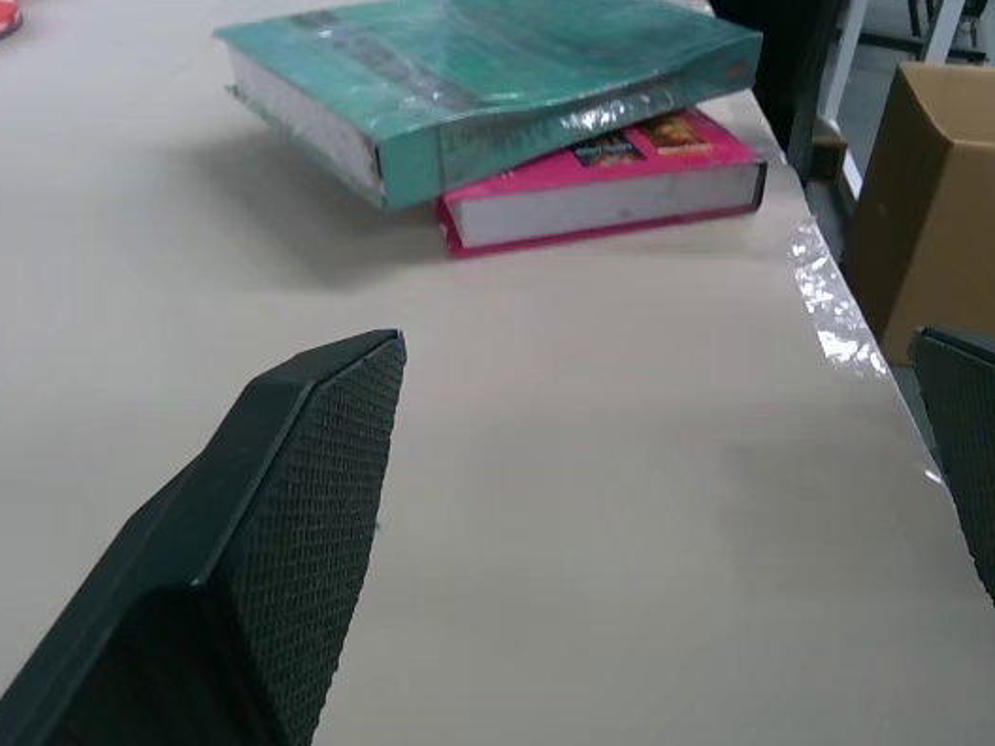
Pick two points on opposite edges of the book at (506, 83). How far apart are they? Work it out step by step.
Physical size ~ 25.1 cm
Edges: (273, 123), (759, 40)
Apparent size = sqrt((759 - 273)**2 + (123 - 40)**2) = 493 px
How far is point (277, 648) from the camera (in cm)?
6.3
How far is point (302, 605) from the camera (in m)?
0.068
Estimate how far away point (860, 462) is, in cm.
23.5
